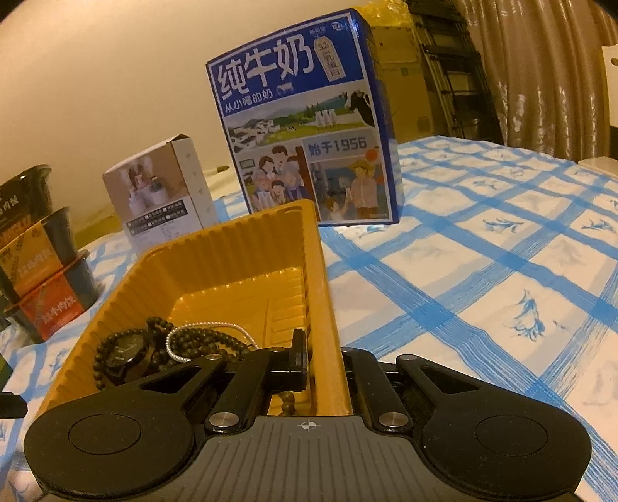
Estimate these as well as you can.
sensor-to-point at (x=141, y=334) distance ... 19.0 centimetres
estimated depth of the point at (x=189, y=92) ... 96.2 centimetres
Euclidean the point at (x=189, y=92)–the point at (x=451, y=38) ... 139.5 centimetres
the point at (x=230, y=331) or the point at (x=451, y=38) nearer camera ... The point at (x=230, y=331)
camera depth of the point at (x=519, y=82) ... 97.1 centimetres
